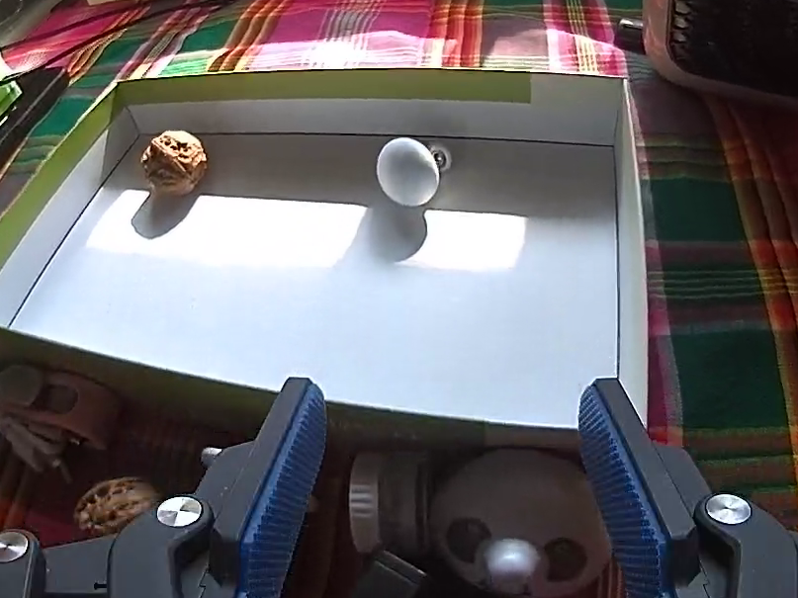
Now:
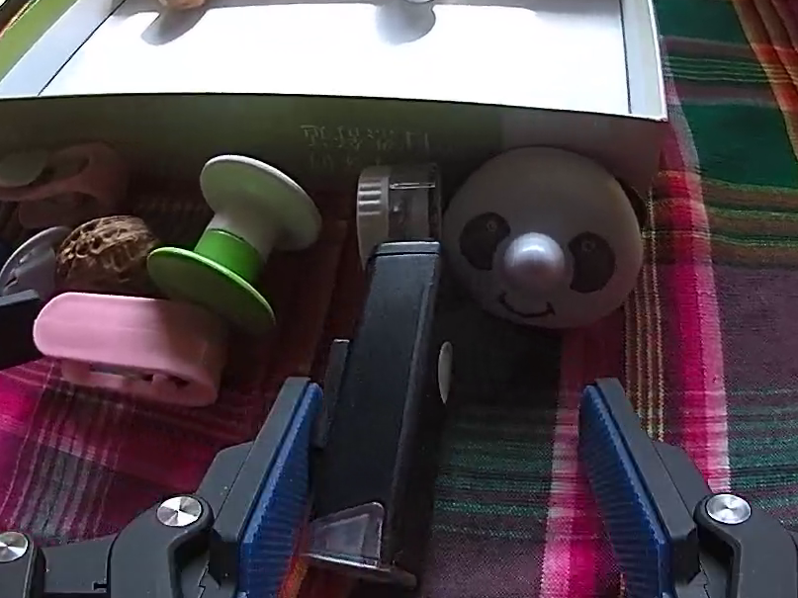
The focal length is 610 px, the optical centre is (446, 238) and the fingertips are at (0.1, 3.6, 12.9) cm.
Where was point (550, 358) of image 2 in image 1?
out of view
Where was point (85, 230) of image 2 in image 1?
[98, 497]
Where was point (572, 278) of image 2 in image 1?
[546, 572]
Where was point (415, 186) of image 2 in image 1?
[404, 478]
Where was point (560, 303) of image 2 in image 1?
[535, 589]
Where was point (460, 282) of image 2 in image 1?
[445, 563]
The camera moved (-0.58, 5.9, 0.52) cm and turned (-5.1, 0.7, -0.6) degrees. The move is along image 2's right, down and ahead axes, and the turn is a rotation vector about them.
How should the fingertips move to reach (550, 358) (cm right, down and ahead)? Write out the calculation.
Match in image 1: out of view, so can't triangulate
Depth ≈ 13.5 cm
Right of the camera = (x - centre x) × depth / focal length = (550 - 446) × 13.5 / 610 = 2.3 cm
Down from the camera = (y - centre y) × depth / focal length = (358 - 238) × 13.5 / 610 = 2.7 cm
Offset = (right, down, depth) - fingertips = (2.3, 2.7, 13.5) - (0.1, 3.6, 12.9) = (2.2, -0.9, 0.6) cm
Would the fingertips close on that exact spot? maybe
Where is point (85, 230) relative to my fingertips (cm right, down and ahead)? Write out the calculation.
Match in image 1: (98, 497)
Lens distortion: too large to triangulate
Depth ≈ 13.7 cm
Right of the camera ≈ -9.3 cm
Down from the camera ≈ -0.2 cm
Offset = (right, down, depth) - fingertips = (-9.3, -0.2, 13.7) - (0.1, 3.6, 12.9) = (-9.4, -3.8, 0.8) cm
Would the fingertips close on that exact spot? no
